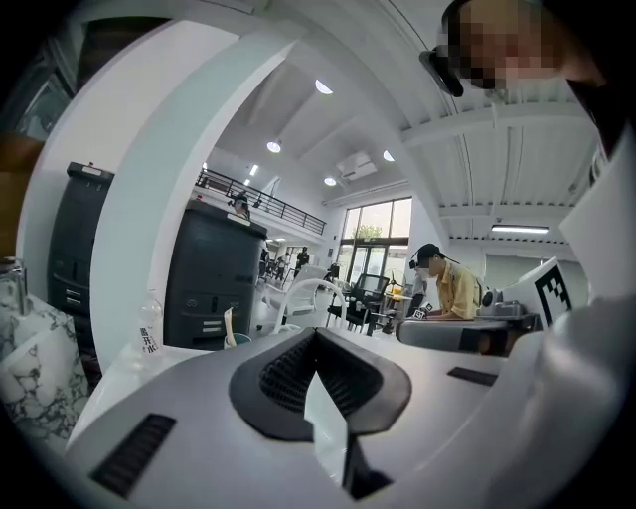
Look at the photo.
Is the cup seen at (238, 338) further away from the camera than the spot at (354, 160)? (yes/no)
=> no
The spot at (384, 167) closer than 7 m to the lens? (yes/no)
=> yes
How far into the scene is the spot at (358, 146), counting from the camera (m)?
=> 4.387 m
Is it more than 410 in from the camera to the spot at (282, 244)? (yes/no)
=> no
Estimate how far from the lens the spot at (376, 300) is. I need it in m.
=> 1.710 m
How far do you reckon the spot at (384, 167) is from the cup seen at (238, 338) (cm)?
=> 648.3 cm
